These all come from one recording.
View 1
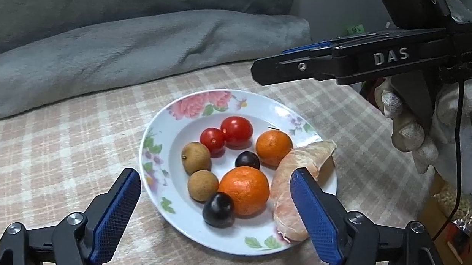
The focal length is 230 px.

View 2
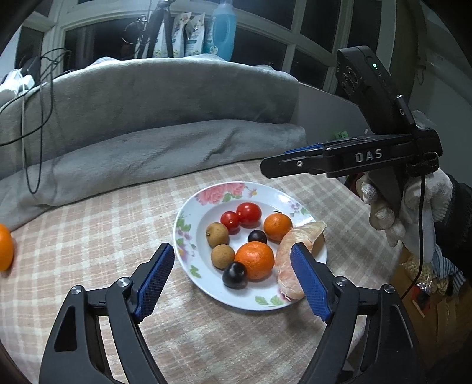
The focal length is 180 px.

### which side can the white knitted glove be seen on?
right

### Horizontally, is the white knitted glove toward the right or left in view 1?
right

